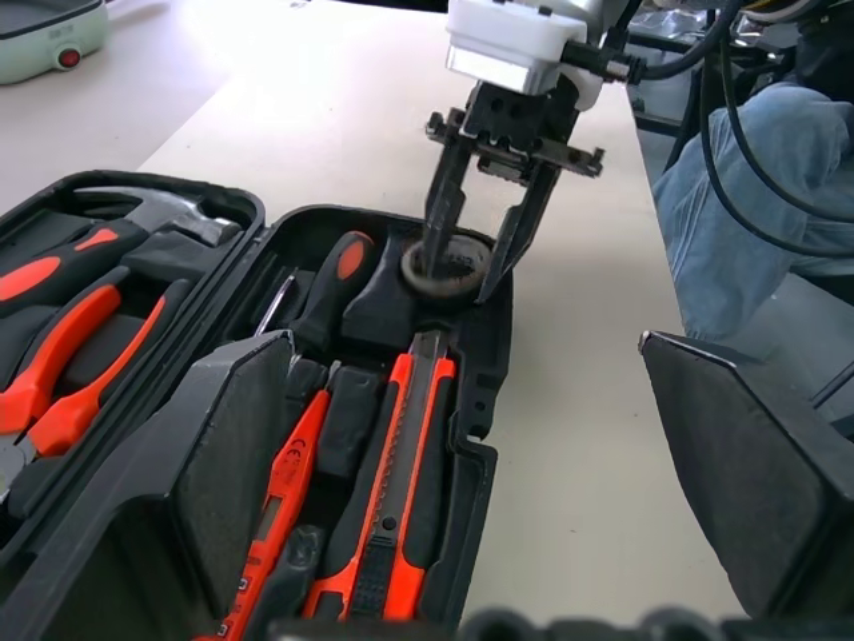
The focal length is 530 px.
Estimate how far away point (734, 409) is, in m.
0.073
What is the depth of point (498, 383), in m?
0.237
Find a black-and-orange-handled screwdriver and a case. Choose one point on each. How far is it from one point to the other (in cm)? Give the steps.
Black-and-orange-handled screwdriver: pixel (378, 560), depth ≈ 18.5 cm
Case: pixel (188, 488), depth ≈ 6.1 cm
Offset in the image plane ≈ 6.5 cm
Depth offset = 18.5 − 6.1 = 12.4 cm
Straight-line distance = √(offset in the image plane² + depth offset²) = √(6.5² + 12.4²) = 14.0 cm
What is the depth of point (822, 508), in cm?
5.9
